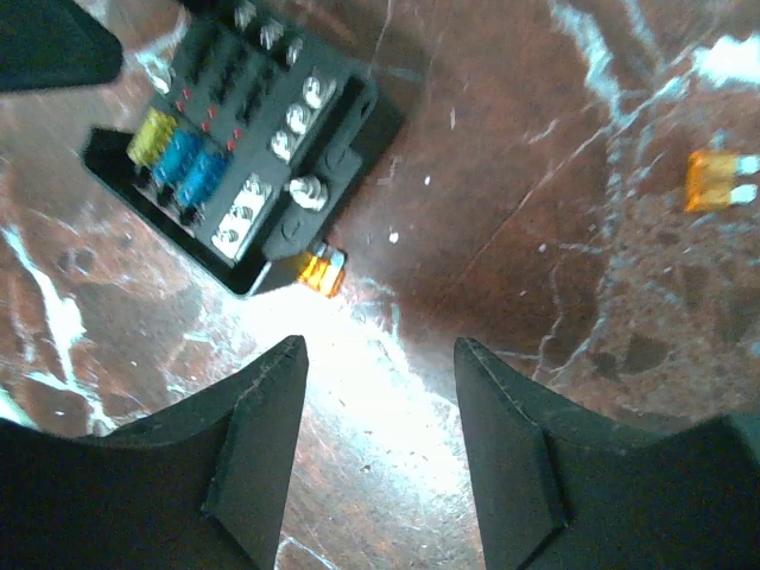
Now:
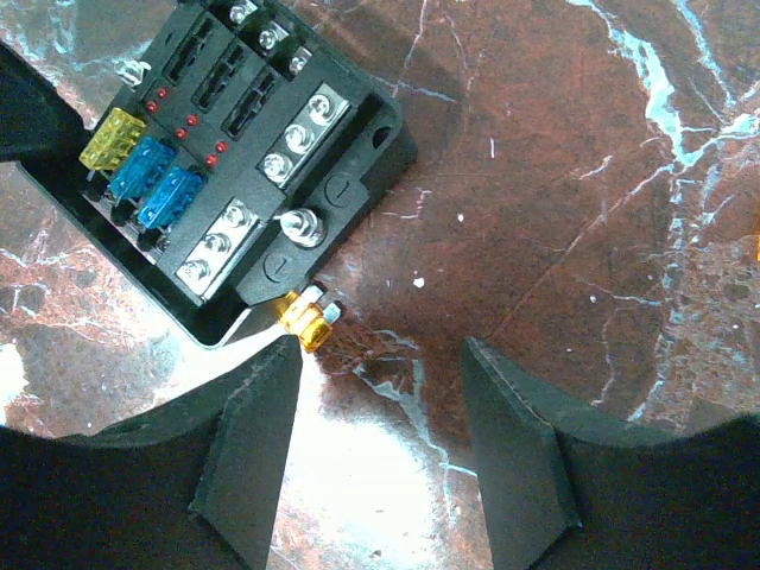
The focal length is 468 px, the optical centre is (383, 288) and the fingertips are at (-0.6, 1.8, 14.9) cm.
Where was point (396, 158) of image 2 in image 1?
[379, 128]
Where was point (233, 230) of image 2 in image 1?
[253, 201]
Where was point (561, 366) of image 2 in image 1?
[516, 307]
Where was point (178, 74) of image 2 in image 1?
[198, 77]
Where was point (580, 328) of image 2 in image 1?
[531, 274]
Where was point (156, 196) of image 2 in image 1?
[190, 180]
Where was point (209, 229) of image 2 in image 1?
[233, 202]
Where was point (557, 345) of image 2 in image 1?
[512, 289]
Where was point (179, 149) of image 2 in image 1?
[205, 138]
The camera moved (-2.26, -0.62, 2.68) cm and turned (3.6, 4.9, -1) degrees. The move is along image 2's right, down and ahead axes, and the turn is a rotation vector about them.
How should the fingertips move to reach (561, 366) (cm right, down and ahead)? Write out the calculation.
In image 1: (516, 307)
Lens distortion: small
Without the rotation = (516, 307) rotated by (-3.6, -4.9, 1) degrees = (474, 338)
Disparity in x = 474 - 561 = -87 px
Pixels from centre = 474 - 383 = 91 px
Depth = (focal length × move right - pixels from centre × move ahead) / disparity = (468 × (-2.26) - 91 × 2.68) / (-87) = (-1057.68 - 243.88) / (-87) = -1301.56 / (-87) = 15.0 cm
Right of the camera = (x - centre x) × depth / focal length = (561 - 383) × 15.0 / 468 = 5.7 cm
Down from the camera = (y - centre y) × depth / focal length = (366 - 288) × 15.0 / 468 = 2.5 cm
Offset = (right, down, depth) - fingertips = (5.7, 2.5, 15.0) - (-0.6, 1.8, 14.9) = (6.3, 0.7, 0.1) cm
Would closing now pinch that exact spot? no
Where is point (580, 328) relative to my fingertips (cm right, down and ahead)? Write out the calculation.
In image 1: (531, 274)
Lens distortion: small
Without the rotation = (531, 274) rotated by (-3.6, -4.9, 1) degrees = (488, 306)
Disparity in x = 488 - 580 = -92 px
Pixels from centre = 488 - 383 = 105 px
Depth = (focal length × move right - pixels from centre × move ahead) / disparity = (468 × (-2.26) - 105 × 2.68) / (-92) = (-1057.68 - 281.4) / (-92) = -1339.08 / (-92) = 14.6 cm
Right of the camera = (x - centre x) × depth / focal length = (580 - 383) × 14.6 / 468 = 6.1 cm
Down from the camera = (y - centre y) × depth / focal length = (328 - 288) × 14.6 / 468 = 1.2 cm
Offset = (right, down, depth) - fingertips = (6.1, 1.2, 14.6) - (-0.6, 1.8, 14.9) = (6.7, -0.6, -0.3) cm
Would closing now pinch that exact spot? no
